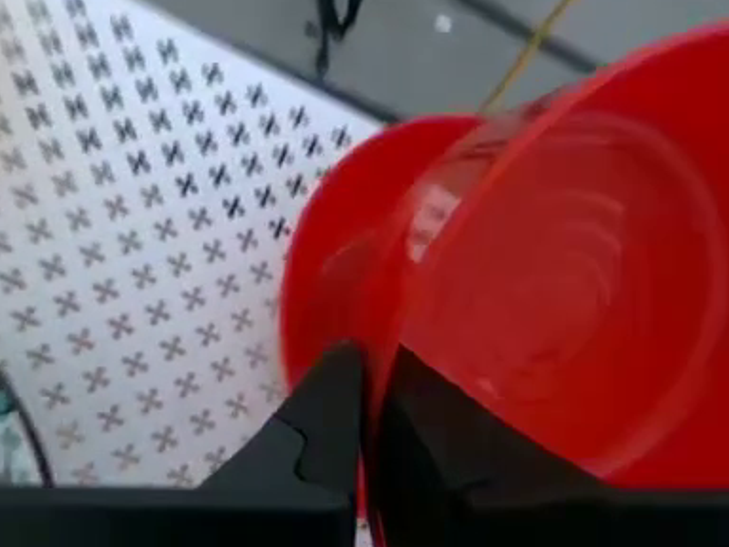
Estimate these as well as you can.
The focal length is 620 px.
> How far is the spot at (674, 111) from me, looking through this camera? Report lengths in centimetres.
Approximately 12.7 cm.
> How far is the spot at (283, 187) from me, looking through this camera? Report lengths in centimetres.
Approximately 19.7 cm.
> How far is the spot at (316, 464) from me, looking through this camera? Report lengths in centimetres.
Approximately 6.3 cm.
> How far is the spot at (29, 29) from me, looking through this camera? Report lengths in centimetres.
Approximately 17.4 cm.
> How far is the spot at (74, 308) from me, looking through this camera? Report lengths in centimetres.
Approximately 15.9 cm.
> How far is the spot at (511, 261) from me, looking through this camera? Report lengths in centimetres.
Approximately 13.5 cm.
> Quick one: depth of the spot at (175, 449)? Report lengths in centimetres.
Approximately 16.2 cm.
